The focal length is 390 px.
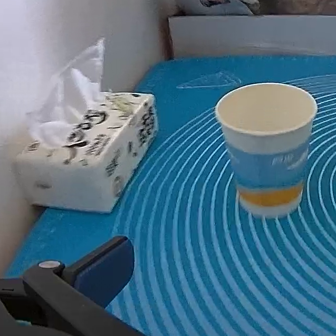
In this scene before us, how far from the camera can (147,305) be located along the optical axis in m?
0.24

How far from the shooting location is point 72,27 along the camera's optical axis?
1.311ft

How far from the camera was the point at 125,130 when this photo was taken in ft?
1.13

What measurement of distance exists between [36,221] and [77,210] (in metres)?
0.05

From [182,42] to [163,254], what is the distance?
1.464ft

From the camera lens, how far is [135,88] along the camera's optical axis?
0.55 m

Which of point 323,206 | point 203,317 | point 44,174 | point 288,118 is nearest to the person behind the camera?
point 203,317

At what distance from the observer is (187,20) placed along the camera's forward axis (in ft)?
2.00

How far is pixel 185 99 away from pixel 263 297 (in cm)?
31.1

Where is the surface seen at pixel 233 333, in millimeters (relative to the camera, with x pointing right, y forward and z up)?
(35, 216, -97)

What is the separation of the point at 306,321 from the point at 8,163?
0.26 metres

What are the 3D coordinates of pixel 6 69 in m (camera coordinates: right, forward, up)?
(-0.142, 0.310, 0.079)

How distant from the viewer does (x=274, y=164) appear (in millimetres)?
254

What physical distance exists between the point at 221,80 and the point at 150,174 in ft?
0.73

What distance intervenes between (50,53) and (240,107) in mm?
209

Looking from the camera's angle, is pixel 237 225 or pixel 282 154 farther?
pixel 237 225

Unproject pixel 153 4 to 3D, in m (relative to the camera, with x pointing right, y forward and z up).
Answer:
(-0.033, 0.603, 0.262)

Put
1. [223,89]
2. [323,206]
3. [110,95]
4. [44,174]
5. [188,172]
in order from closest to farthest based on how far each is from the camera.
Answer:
1. [323,206]
2. [44,174]
3. [188,172]
4. [110,95]
5. [223,89]

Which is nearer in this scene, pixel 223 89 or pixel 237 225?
pixel 237 225

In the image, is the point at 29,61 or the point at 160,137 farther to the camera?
the point at 160,137

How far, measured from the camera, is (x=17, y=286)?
0.10m

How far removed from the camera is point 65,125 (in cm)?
33.4

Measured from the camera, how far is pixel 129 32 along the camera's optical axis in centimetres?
53.4
